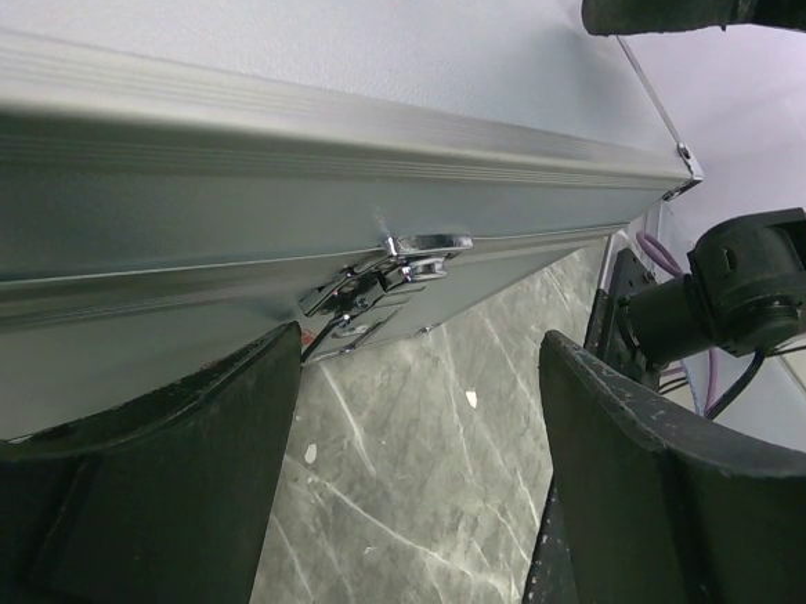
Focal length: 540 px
hand lined up w/ the latch at (367, 293) to within 10 mm?
Nope

